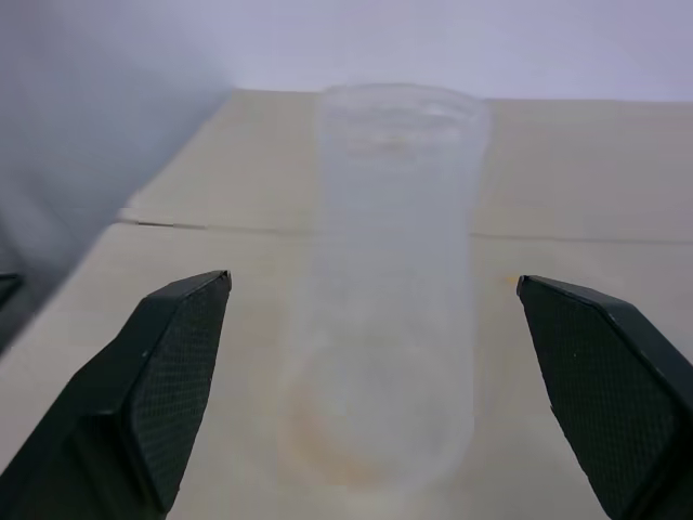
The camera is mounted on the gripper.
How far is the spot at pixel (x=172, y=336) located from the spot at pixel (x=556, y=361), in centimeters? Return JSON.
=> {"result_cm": 7.2}
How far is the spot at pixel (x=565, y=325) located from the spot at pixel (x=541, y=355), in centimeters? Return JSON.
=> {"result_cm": 1.3}
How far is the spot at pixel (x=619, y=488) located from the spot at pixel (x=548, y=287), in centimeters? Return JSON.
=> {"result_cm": 3.8}
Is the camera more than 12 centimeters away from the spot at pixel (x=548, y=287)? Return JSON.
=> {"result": false}
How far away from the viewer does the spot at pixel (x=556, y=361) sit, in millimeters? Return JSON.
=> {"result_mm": 84}
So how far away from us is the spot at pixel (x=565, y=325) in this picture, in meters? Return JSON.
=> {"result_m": 0.081}
